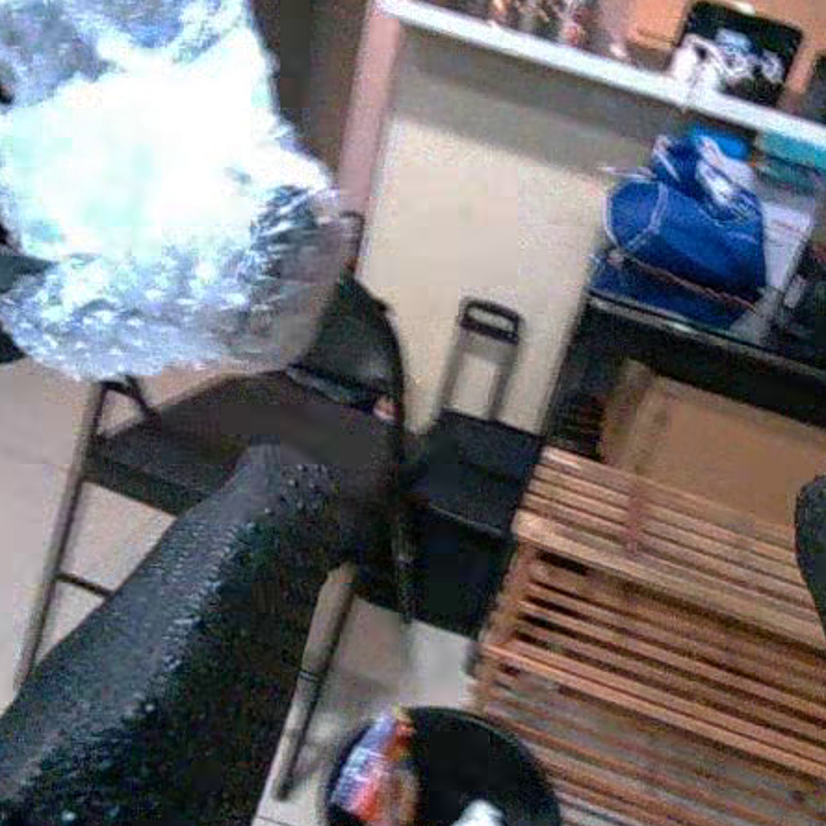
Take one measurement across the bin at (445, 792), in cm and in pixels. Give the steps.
Physical size: about 23.5 cm
Edges: (325, 792), (554, 792)
Size in the image = 554 - 325 = 229 px
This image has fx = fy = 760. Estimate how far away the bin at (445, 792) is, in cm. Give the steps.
Distance = focal length * physical size / size in the image = 760 * 23.5 / 229 = 78.0 cm
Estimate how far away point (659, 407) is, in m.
1.012
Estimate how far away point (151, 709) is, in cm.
6.0
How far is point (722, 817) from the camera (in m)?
1.037
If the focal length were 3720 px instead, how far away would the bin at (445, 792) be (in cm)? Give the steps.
Distance = focal length * physical size / size in the image = 3720 * 23.5 / 229 = 381.7 cm
